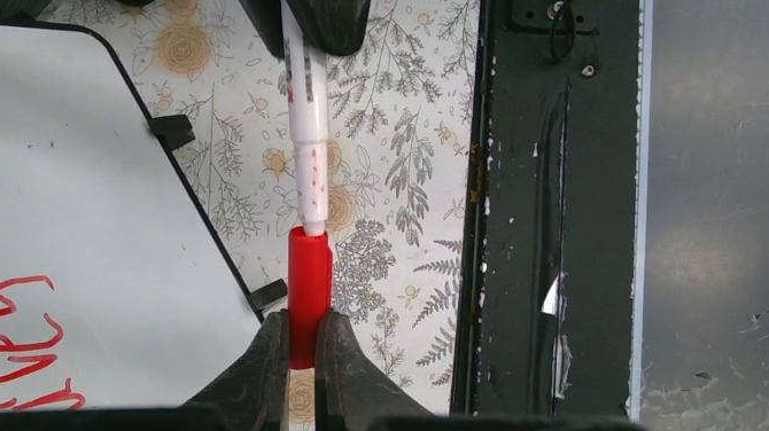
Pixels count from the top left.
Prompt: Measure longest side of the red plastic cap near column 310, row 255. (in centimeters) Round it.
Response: about 4 cm

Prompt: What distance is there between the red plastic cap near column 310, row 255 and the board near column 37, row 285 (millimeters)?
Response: about 195 mm

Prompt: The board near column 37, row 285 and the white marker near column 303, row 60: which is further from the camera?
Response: the board

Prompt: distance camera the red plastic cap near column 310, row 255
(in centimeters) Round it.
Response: about 13 cm

